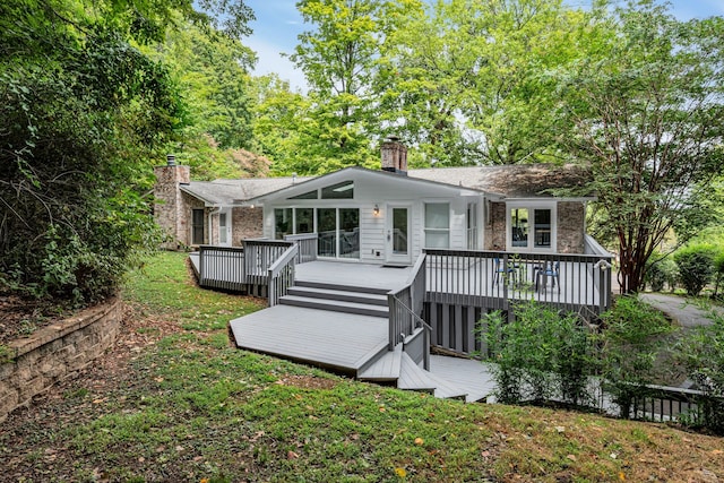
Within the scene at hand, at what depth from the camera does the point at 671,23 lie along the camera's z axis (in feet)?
34.5

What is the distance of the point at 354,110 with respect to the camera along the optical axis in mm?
21672

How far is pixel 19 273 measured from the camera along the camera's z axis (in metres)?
4.55

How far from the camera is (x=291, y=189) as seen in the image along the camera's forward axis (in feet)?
43.0

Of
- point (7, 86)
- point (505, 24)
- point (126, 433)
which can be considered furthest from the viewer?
point (505, 24)

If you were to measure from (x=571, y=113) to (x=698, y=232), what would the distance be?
5049 mm

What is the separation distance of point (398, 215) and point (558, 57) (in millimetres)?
10592

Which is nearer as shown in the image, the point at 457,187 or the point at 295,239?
the point at 457,187

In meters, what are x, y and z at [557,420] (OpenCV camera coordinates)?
(2.10, 1.93, 4.24)

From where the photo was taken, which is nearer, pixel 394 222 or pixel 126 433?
pixel 126 433

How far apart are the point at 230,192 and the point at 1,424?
1646 centimetres

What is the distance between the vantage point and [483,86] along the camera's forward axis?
20438 mm

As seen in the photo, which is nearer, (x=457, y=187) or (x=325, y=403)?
(x=325, y=403)

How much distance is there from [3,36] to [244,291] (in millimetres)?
7065

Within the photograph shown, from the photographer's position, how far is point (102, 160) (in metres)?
5.45

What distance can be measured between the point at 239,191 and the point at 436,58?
1304 centimetres

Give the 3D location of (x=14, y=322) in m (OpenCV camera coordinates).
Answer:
(-3.89, 0.91, 4.39)

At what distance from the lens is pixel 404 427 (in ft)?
12.8

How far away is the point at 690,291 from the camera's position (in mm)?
15820

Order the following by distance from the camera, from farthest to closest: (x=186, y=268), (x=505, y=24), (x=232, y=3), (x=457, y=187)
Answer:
(x=505, y=24) → (x=186, y=268) → (x=457, y=187) → (x=232, y=3)

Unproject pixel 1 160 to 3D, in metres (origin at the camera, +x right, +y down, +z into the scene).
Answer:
(-4.29, -0.97, 4.68)

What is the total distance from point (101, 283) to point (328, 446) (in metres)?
4.25

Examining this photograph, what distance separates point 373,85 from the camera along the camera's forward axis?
2170 centimetres
